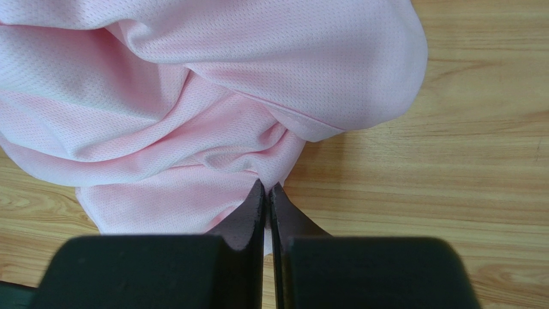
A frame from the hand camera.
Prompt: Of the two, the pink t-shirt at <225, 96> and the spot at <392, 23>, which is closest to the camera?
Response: spot at <392, 23>

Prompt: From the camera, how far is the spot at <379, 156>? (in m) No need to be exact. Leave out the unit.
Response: 0.15

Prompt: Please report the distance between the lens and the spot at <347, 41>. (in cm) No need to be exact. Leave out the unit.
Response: 11

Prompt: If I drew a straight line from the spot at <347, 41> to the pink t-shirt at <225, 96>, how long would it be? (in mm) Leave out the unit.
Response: 61

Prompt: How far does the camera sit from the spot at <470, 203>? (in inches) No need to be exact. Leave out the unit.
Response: 6

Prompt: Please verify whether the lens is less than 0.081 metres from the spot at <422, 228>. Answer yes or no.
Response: no

